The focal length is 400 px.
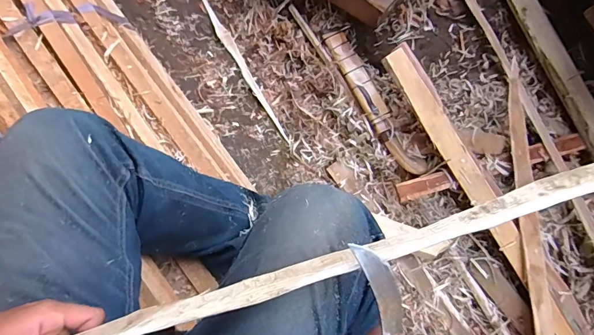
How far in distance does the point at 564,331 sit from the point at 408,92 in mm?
709

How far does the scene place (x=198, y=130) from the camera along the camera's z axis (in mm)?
852

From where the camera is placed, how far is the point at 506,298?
0.978 metres

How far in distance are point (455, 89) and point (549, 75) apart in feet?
0.726

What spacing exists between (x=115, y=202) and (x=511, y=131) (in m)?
0.854

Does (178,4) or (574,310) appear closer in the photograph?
(574,310)

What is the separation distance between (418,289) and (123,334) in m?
0.829

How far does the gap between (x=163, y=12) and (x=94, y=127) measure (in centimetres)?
71.8

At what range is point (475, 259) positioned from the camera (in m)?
0.992

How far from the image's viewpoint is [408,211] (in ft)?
3.383

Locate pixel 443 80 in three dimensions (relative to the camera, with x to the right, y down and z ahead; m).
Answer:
(0.382, -0.226, 1.037)

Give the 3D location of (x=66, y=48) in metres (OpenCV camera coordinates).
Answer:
(-0.414, -0.213, 0.716)

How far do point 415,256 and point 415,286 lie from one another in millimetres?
75

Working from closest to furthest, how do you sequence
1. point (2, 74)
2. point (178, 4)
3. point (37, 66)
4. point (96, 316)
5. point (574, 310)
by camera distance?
1. point (96, 316)
2. point (2, 74)
3. point (37, 66)
4. point (574, 310)
5. point (178, 4)

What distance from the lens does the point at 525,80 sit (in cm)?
102.3

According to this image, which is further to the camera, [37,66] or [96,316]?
[37,66]

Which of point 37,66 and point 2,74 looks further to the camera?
point 37,66

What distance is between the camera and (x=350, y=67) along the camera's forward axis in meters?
1.056

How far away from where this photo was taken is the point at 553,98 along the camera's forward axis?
1.011 metres

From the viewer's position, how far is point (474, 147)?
96.0cm

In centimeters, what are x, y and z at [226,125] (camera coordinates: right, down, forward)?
(-17.9, -10.7, 100.8)

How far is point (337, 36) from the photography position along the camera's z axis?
1.100m

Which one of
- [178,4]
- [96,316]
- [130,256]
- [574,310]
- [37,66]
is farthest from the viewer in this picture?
[178,4]
